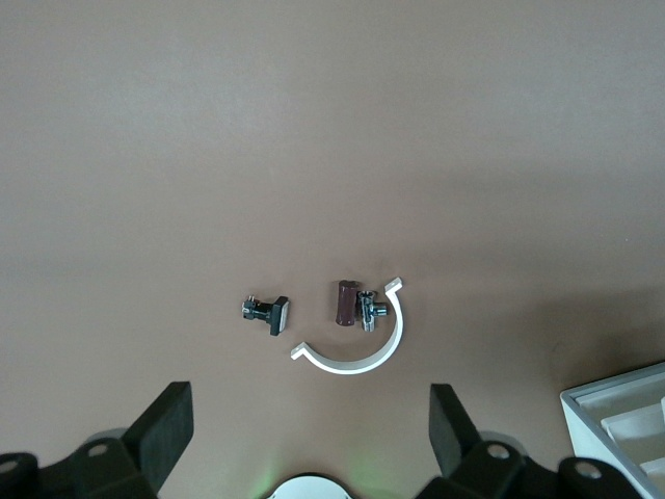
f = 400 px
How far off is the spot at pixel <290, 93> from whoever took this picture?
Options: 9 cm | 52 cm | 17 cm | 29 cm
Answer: 52 cm
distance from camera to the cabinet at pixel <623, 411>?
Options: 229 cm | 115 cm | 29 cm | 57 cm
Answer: 57 cm
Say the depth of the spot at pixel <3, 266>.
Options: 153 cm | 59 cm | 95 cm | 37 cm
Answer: 59 cm
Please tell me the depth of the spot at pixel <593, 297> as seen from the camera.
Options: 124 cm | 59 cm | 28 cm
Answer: 59 cm
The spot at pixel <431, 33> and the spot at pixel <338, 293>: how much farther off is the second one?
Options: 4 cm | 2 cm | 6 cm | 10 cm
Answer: 10 cm
